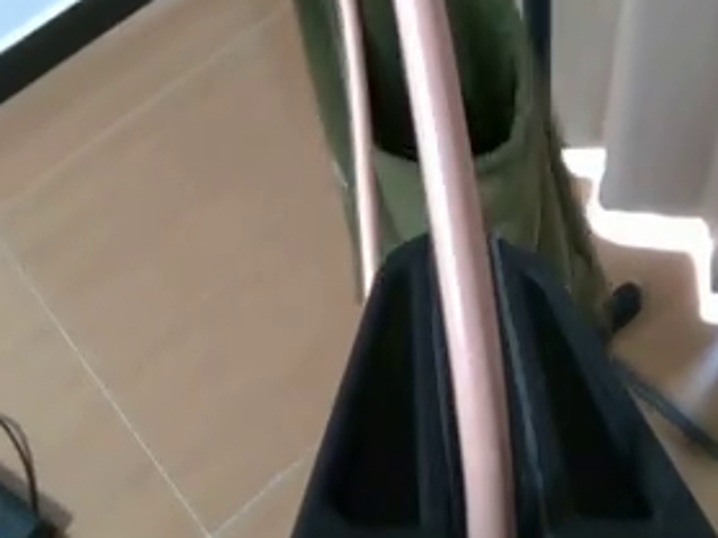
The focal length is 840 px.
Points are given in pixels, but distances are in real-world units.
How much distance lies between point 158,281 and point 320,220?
0.978ft

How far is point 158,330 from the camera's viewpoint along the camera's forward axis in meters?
1.394

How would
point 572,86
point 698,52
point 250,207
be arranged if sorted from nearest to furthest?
point 698,52
point 572,86
point 250,207

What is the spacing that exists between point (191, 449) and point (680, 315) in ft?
2.418

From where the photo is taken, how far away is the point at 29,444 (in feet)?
4.436

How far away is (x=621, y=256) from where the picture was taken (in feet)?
3.980

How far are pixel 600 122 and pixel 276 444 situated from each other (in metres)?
0.644

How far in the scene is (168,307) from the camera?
1.411 m

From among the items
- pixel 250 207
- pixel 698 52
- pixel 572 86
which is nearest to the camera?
pixel 698 52

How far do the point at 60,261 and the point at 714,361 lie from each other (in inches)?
43.83

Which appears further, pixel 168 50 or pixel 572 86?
pixel 168 50

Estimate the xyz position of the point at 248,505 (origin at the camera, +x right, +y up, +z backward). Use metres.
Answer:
(-0.155, -0.338, -1.189)

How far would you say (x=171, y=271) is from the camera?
144.8 centimetres

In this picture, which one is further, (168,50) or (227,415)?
(168,50)

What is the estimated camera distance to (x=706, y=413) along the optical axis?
105.4 cm

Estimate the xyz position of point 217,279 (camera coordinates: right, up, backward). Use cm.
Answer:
(-23.2, -1.9, -141.3)

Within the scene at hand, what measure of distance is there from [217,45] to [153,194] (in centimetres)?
36.4

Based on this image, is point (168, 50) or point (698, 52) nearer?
point (698, 52)

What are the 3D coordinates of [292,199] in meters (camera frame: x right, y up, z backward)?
(-0.111, 0.117, -1.451)

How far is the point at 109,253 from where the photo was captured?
151.1cm

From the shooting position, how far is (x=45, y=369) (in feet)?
4.660

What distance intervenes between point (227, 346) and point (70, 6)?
0.905 m

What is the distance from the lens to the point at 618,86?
0.992 metres
